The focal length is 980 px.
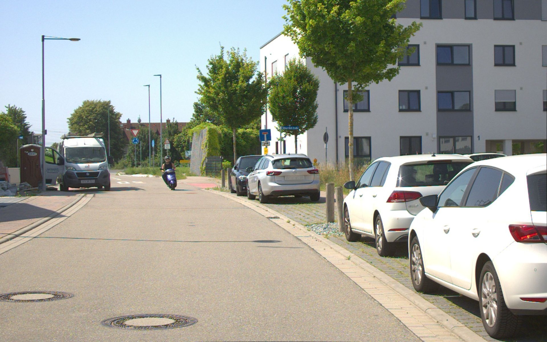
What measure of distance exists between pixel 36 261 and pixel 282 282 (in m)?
4.10

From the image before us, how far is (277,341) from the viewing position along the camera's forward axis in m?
8.07

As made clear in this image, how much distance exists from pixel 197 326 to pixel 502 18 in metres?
56.1

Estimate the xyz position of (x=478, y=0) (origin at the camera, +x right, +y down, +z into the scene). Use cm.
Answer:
(1327, -1060, 6253)

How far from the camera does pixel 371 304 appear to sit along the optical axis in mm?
10053

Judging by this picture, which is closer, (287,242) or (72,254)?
(72,254)

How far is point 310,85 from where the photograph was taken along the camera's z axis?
50225 millimetres

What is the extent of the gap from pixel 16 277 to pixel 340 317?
183 inches

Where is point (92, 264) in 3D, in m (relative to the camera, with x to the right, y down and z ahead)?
(-2.45, 1.32, 13.32)

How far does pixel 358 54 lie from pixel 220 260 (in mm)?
6478

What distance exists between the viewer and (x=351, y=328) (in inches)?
339

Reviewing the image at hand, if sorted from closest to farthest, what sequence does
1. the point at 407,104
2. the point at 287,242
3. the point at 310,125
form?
the point at 287,242 → the point at 310,125 → the point at 407,104

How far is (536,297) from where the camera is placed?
23.8ft

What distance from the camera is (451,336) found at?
8.26 m

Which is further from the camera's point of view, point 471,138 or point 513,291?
point 471,138

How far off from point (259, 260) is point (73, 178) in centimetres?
3171

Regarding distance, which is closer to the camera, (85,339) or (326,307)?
(85,339)

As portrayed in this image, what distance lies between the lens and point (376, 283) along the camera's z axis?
11.7m

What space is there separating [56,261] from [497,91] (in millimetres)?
51062

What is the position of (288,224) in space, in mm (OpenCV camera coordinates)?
(378, 1256, 21747)

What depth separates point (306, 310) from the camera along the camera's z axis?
9.56m

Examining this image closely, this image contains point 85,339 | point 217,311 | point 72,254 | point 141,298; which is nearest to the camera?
point 85,339

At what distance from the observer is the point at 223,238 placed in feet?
58.9
